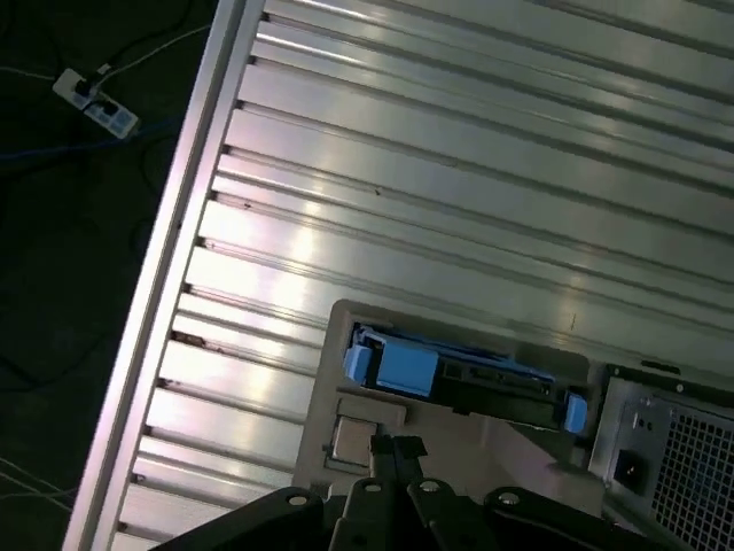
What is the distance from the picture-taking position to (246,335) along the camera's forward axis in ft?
1.223

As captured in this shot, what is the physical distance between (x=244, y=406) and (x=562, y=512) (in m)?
0.306

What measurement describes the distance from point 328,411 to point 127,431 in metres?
0.165

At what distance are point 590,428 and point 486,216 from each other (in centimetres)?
19.8

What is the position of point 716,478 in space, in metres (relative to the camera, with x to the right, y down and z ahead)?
(0.209, 0.116, 0.267)

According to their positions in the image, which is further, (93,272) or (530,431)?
(93,272)

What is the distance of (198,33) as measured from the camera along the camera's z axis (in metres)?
1.207

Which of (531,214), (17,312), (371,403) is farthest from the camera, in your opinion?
(17,312)

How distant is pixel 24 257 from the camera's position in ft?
3.807

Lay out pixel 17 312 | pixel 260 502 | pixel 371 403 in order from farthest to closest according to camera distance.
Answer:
1. pixel 17 312
2. pixel 371 403
3. pixel 260 502

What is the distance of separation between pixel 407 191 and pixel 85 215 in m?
1.103

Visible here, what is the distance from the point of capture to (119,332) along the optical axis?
3.827ft

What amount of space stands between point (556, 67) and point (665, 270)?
19.8cm

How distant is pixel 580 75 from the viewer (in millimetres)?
389

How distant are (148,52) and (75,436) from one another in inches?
40.35

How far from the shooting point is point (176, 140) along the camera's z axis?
46.96 inches

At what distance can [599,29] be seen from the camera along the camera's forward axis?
15.36 inches

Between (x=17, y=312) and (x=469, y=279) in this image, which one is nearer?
(x=469, y=279)

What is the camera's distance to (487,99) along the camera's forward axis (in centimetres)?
38.7

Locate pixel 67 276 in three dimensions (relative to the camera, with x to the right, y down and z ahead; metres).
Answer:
(-0.771, -0.016, 1.164)

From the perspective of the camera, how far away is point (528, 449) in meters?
0.281

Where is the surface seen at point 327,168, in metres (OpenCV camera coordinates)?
(-0.032, -0.095, 0.380)

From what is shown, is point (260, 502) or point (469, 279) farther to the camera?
point (469, 279)
